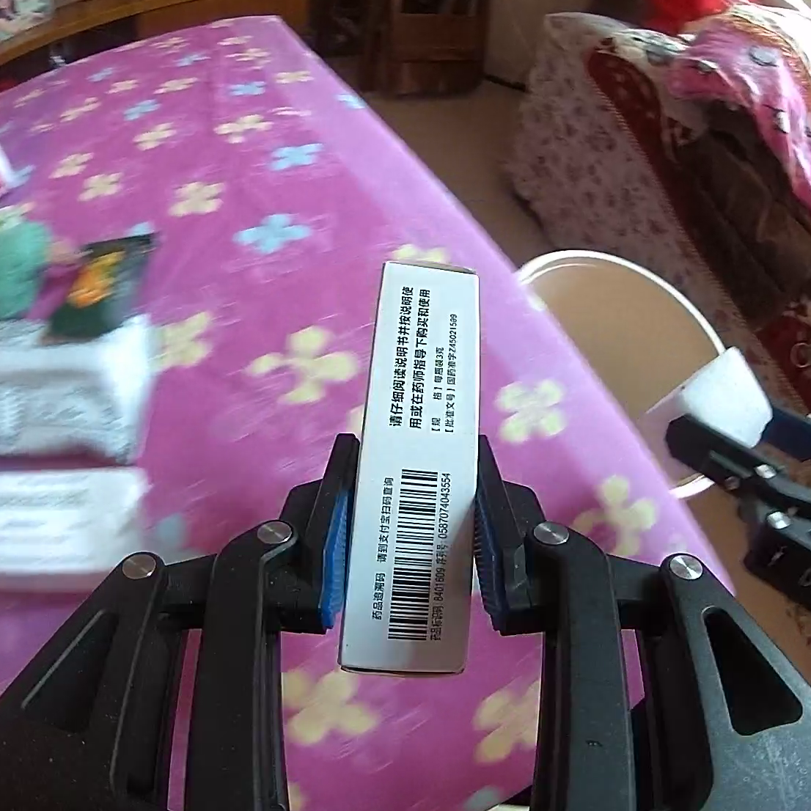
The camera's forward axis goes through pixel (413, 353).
position of the dark packet wrt camera, x right, y down, z forward, units inches?
(-6.1, -1.0, 7.4)
Relative to the camera, what is the 3D location of the white printed pouch? Give three values in inches along the axes x right, y down, z forward.
(-6.9, 1.0, 6.6)
